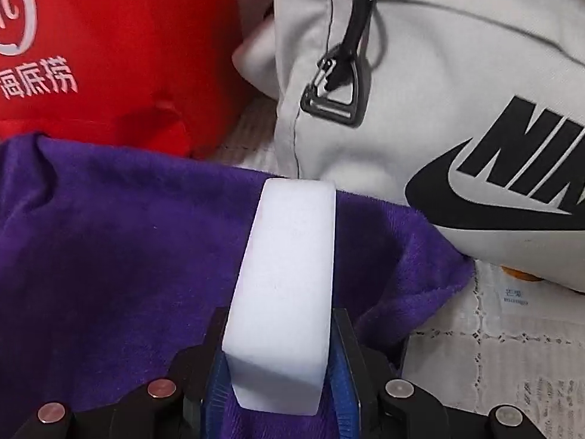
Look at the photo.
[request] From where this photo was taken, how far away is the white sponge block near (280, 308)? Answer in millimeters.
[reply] 104
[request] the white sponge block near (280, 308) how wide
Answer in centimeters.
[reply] 2.9
